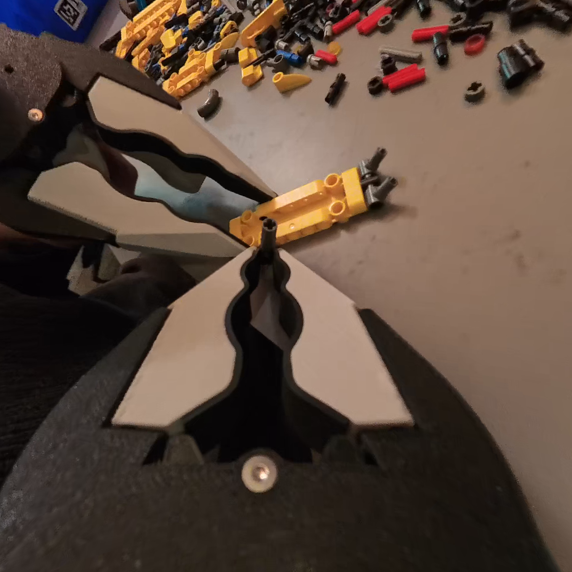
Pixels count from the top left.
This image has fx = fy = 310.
Report the depth value at the point at (341, 12). Tell me briefly.
Somewhere near 17.9 centimetres.
Report the depth value at the point at (74, 356). Tell me briefly.
Somewhere near 16.7 centimetres.
Report the depth value at the point at (330, 12). Tell me briefly.
Somewhere near 18.7 centimetres.
Report the depth value at the point at (394, 30). Tell me briefly.
Somewhere near 16.5 centimetres.
